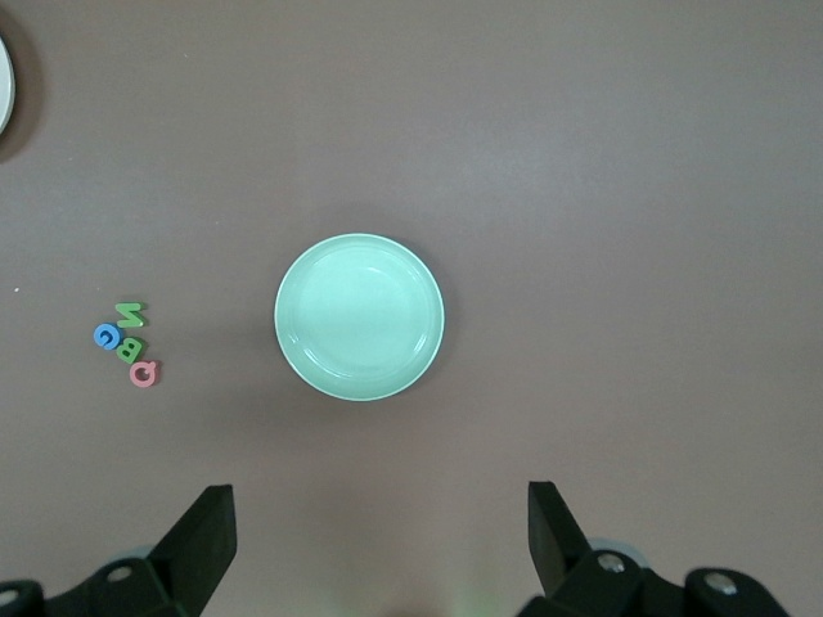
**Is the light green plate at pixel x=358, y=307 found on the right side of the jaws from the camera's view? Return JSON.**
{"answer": false}

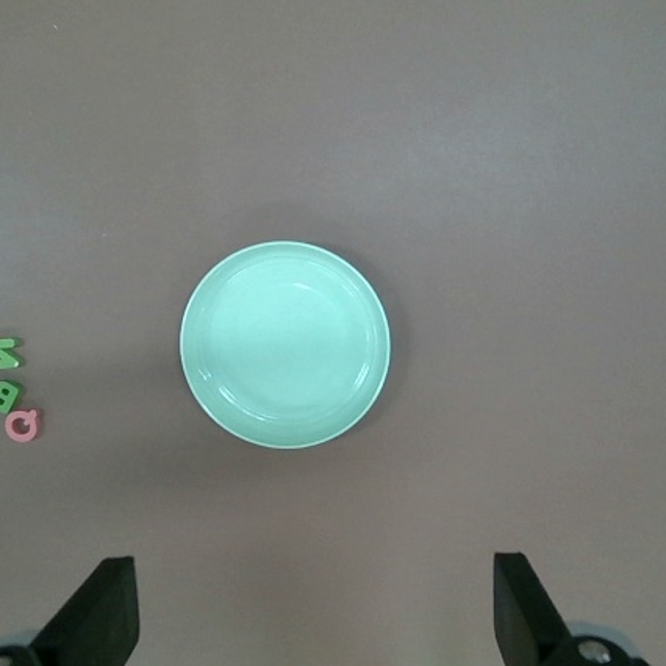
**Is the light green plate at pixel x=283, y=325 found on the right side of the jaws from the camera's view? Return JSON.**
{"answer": false}

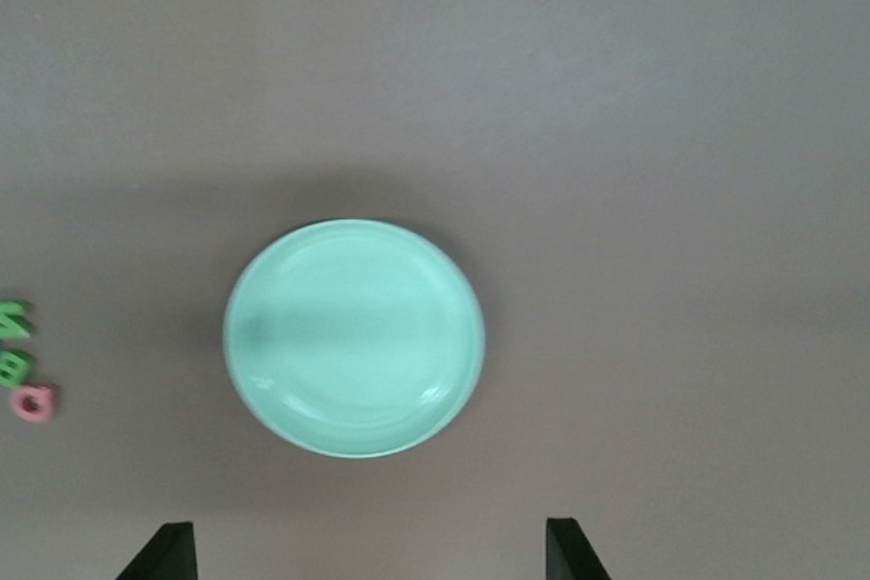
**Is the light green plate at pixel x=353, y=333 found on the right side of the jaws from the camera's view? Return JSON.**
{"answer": false}

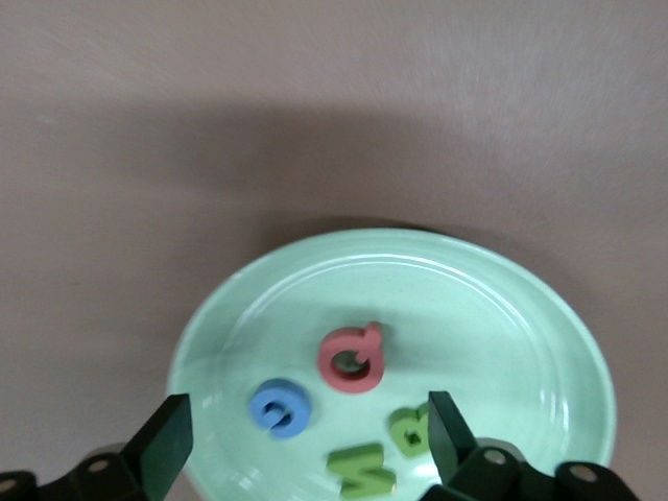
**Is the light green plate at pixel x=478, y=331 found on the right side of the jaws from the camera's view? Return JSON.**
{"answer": true}

